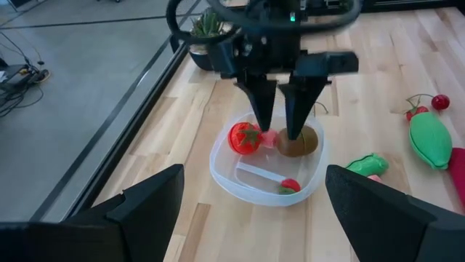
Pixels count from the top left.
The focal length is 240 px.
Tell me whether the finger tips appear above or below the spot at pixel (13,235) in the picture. above
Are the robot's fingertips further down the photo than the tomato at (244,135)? yes
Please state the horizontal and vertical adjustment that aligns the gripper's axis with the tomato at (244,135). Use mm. right by 5 and down by 78
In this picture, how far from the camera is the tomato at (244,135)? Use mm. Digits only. 380
